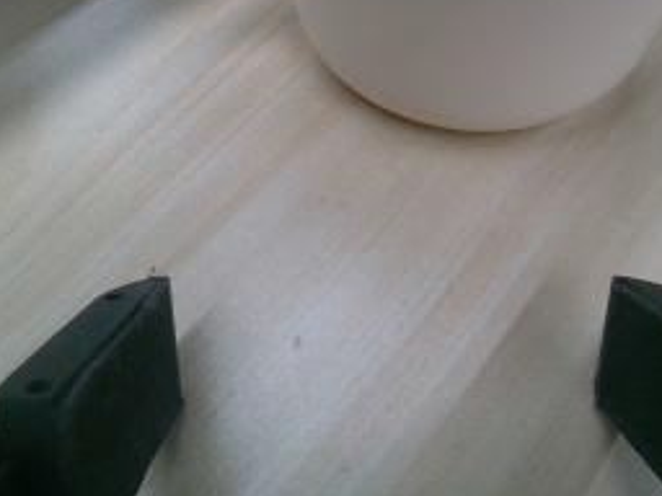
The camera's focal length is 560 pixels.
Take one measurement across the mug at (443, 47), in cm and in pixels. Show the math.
Actual span ~ 7.5 cm
Edges: (314, 47), (645, 47)
Span in pixels = 645 - 314 = 331 px
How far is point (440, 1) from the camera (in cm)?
10.2
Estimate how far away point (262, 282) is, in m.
0.117
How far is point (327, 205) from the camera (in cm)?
12.5
